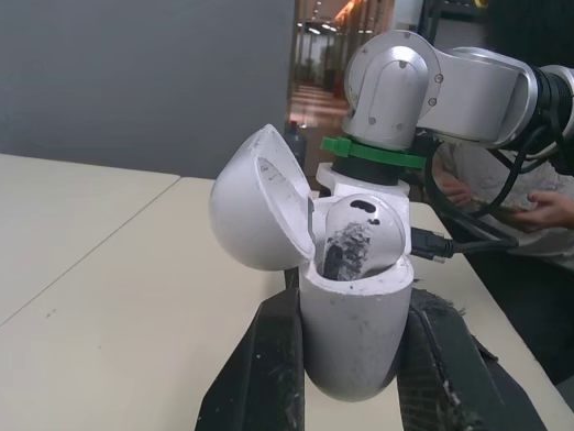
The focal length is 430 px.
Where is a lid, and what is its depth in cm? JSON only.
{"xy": [260, 198], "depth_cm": 7.0}
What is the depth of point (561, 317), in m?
0.929
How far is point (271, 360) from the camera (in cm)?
6.5
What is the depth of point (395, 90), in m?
0.257
